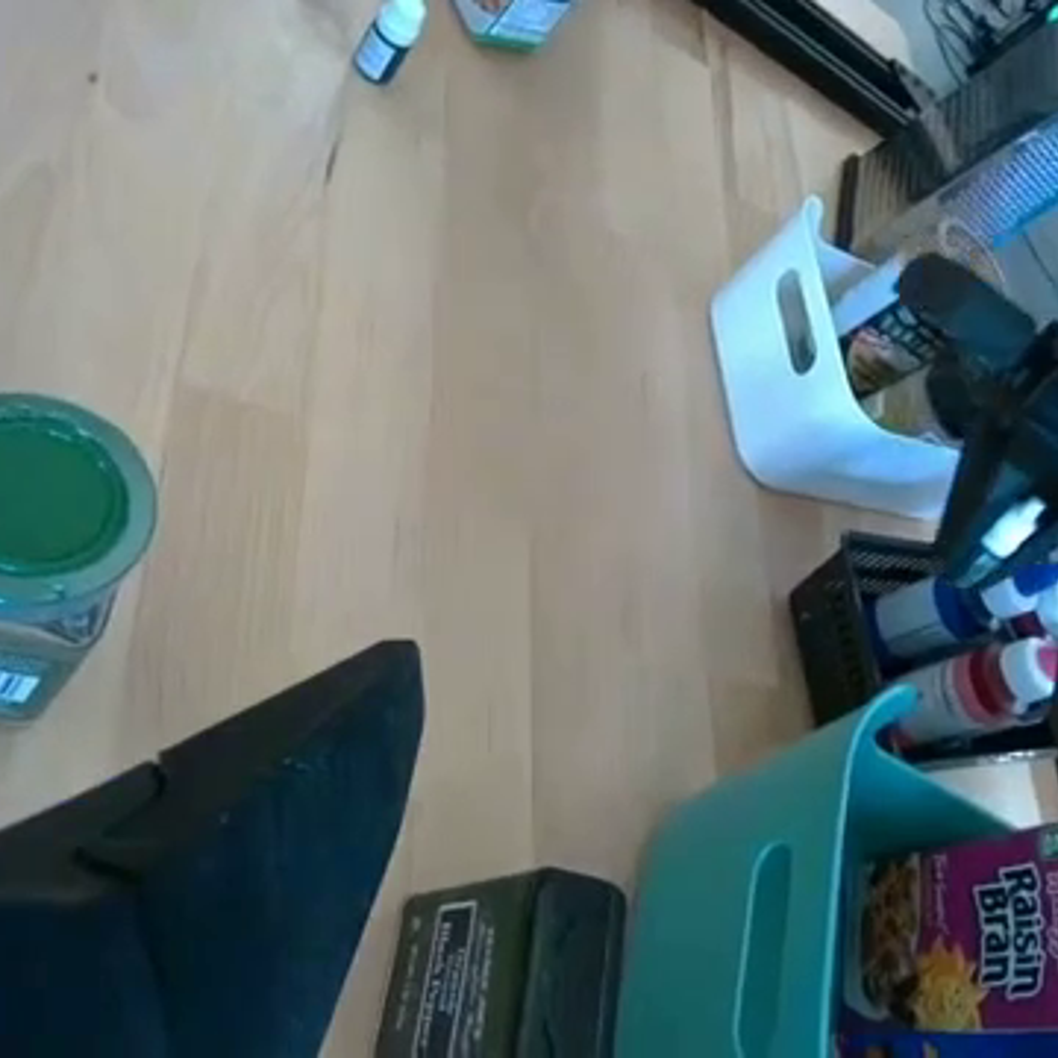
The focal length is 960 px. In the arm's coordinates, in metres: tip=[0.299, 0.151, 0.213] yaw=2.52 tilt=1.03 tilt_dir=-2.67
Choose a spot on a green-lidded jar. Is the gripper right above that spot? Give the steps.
Green-lidded jar: at (22, 486)
Where the gripper would land: (207, 901)
Error right in the picture ≈ -0.075 m
Error up in the picture ≈ 0.058 m
Picture right, in the arm's axes = (cos(yaw), sin(yaw)) = (cos(2.52), sin(2.52)) = (-0.813, 0.582)
Picture up, in the arm's axes = (-sin(yaw), cos(yaw)) = (-0.582, -0.813)
Move = error right × picture right + error up × picture up = -0.075 × (-0.813, 0.582) + 0.058 × (-0.582, -0.813) = (0.027, -0.091) m
Target = tip + move = (0.299, 0.151) + (0.027, -0.091) = (0.326, 0.060) m
Length of the move = √(0.027² + (-0.091)²) = 0.095 m
Lined up (within 0.02 m)? 0.095 ≥ 0.02, so no
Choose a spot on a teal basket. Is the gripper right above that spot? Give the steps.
Teal basket: at (733, 965)
Where the gripper would land: (207, 901)
Error right in the picture ≈ 0.137 m
Error up in the picture ≈ -0.014 m
Picture right, in the arm's axes = (cos(yaw), sin(yaw)) = (cos(2.52), sin(2.52)) = (-0.813, 0.582)
Picture up, in the arm's axes = (-sin(yaw), cos(yaw)) = (-0.582, -0.813)
Move = error right × picture right + error up × picture up = 0.137 × (-0.813, 0.582) + (-0.014) × (-0.582, -0.813) = (-0.103, 0.091) m
Target = tip + move = (0.299, 0.151) + (-0.103, 0.091) = (0.196, 0.242) m
Length of the move = √((-0.103)² + 0.091²) = 0.137 m
Lined up (within 0.02 m)? 0.137 ≥ 0.02, so no
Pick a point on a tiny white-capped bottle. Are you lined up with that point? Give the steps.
Tiny white-capped bottle: at (386, 54)
Where the gripper would land: (207, 901)
Error right in the picture ≈ -0.007 m (measured in the arm's xy plane; from this camera angle, the point appears right of the landing spot)
Error up in the picture ≈ 0.350 m
Picture right, in the arm's axes = (cos(yaw), sin(yaw)) = (cos(2.52), sin(2.52)) = (-0.813, 0.582)
Picture up, in the arm's axes = (-sin(yaw), cos(yaw)) = (-0.582, -0.813)
Move = error right × picture right + error up × picture up = -0.007 × (-0.813, 0.582) + 0.350 × (-0.582, -0.813) = (-0.198, -0.289) m
Target = tip + move = (0.299, 0.151) + (-0.198, -0.289) = (0.101, -0.138) m
Length of the move = √((-0.198)² + (-0.289)²) = 0.350 m
Lined up (within 0.02 m)? 0.350 ≥ 0.02, so no
